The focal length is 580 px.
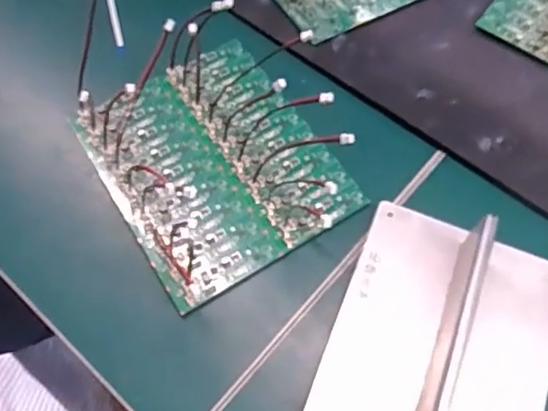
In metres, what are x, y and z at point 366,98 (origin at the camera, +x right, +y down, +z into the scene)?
(0.077, -0.090, 0.480)

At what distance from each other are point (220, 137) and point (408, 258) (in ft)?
0.574

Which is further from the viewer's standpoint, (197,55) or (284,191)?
(197,55)

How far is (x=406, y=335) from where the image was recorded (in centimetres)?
40.4

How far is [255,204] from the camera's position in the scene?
44.4 centimetres

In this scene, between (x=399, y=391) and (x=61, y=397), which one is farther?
(x=61, y=397)

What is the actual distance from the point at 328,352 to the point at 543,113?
269 mm

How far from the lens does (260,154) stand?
46.2 centimetres

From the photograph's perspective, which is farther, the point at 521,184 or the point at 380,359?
the point at 521,184

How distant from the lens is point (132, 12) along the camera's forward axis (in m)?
0.552

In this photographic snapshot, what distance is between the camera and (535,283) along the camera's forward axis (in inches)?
16.46

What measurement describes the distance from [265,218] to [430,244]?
0.401 feet

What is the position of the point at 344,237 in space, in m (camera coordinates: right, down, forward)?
(0.053, 0.023, 0.442)

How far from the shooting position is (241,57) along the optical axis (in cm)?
50.7

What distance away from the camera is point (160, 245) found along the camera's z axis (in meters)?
0.426

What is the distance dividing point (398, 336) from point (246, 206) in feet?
0.473

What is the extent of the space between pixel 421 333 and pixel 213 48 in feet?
0.961

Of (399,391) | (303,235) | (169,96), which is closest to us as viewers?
(399,391)

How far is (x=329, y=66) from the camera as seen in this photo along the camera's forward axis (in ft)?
1.642

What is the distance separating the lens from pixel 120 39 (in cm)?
51.0

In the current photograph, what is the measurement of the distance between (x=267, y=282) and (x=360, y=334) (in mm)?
74

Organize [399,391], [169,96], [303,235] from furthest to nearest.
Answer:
[169,96]
[303,235]
[399,391]

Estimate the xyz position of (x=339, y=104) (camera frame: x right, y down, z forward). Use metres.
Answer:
(0.054, -0.086, 0.481)
